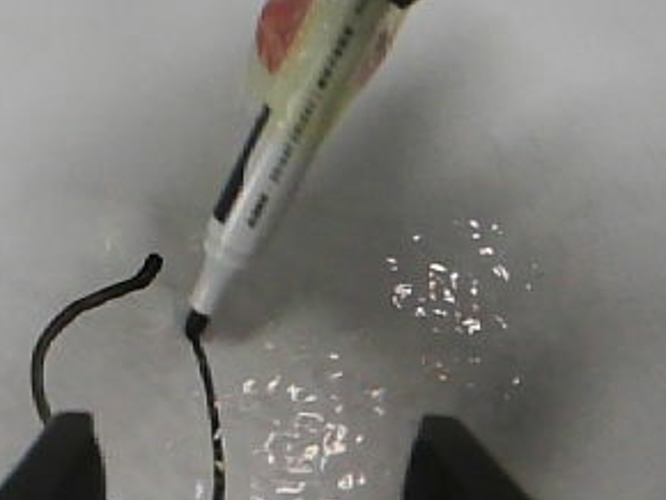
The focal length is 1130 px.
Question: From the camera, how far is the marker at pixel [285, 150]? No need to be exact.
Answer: Roughly 0.24 metres.

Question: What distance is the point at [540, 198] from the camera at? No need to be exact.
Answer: I'd say 0.35 metres.

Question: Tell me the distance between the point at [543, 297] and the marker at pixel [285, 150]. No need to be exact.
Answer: approx 0.12 metres

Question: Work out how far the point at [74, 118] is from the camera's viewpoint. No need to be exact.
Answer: Looks like 0.27 metres.

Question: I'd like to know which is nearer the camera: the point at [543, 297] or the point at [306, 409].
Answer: The point at [306, 409] sits closer.

